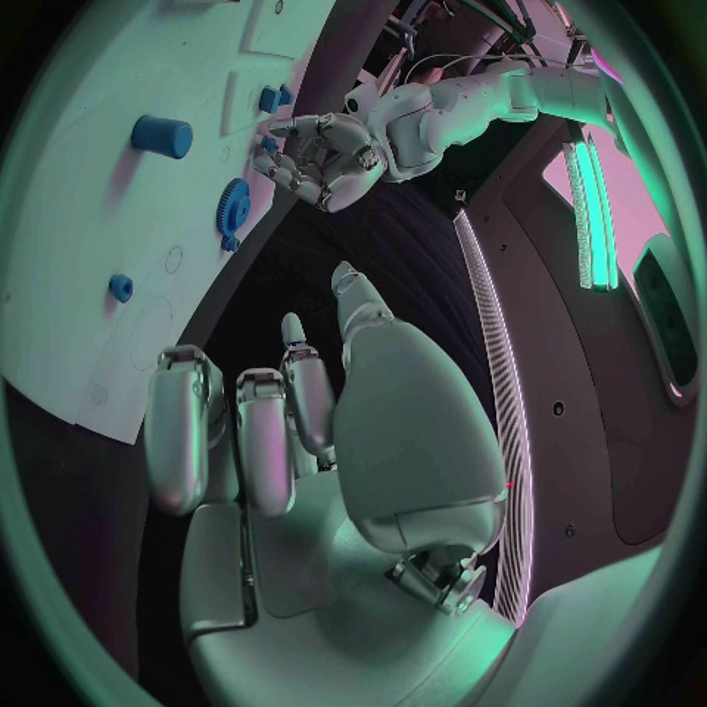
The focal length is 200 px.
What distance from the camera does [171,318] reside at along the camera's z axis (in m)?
0.170

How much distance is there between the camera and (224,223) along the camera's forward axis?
189mm

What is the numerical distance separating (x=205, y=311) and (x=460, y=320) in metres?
1.814

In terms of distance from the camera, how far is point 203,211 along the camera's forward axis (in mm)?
153

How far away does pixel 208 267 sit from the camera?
21.3cm

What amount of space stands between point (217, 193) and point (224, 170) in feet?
0.073

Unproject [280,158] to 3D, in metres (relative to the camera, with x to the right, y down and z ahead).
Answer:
(-0.079, -0.182, 0.181)

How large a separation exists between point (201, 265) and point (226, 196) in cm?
7.3

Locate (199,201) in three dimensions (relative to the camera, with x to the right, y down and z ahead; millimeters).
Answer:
(-144, -118, 138)

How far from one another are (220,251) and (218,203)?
2.54 inches

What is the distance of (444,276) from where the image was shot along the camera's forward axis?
1.676m

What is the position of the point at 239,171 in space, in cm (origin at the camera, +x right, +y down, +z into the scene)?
(-13.1, -17.5, 17.9)

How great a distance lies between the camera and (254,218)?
29.0 cm

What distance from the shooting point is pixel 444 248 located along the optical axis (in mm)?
2000

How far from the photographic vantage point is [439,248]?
1891 mm

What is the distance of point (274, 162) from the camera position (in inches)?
7.29
